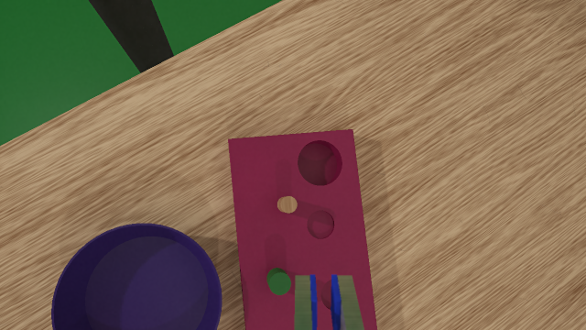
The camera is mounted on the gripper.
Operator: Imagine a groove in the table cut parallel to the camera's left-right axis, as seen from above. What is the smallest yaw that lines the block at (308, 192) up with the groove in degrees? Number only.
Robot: 84
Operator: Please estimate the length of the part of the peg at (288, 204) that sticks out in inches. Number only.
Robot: 0.9
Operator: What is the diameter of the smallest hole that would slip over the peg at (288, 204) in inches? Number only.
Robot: 0.5
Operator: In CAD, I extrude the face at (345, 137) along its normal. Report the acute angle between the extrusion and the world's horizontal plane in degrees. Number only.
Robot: 90
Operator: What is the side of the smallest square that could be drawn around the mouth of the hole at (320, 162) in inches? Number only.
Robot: 1.5
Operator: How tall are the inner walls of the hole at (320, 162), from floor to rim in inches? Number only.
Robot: 0.7
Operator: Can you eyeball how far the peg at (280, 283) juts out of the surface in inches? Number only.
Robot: 0.8
